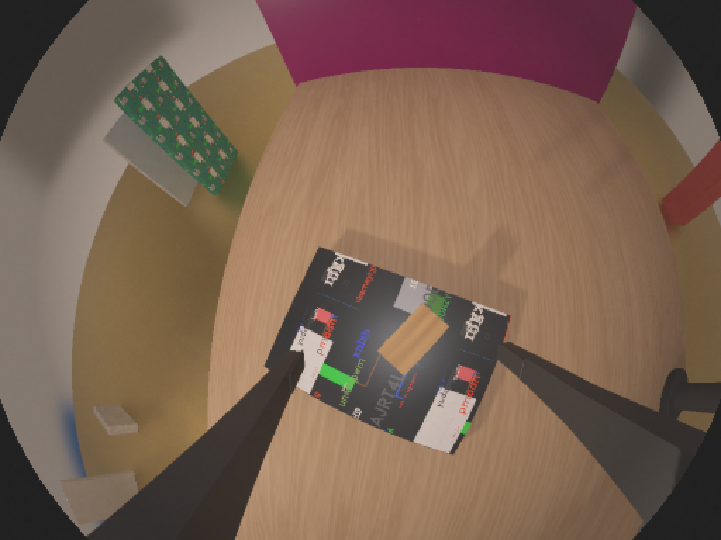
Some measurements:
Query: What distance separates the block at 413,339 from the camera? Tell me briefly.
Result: Around 17.0 cm.
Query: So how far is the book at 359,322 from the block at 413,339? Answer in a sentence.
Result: I get 6.6 cm.
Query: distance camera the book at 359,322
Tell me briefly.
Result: Looks like 22.2 cm.
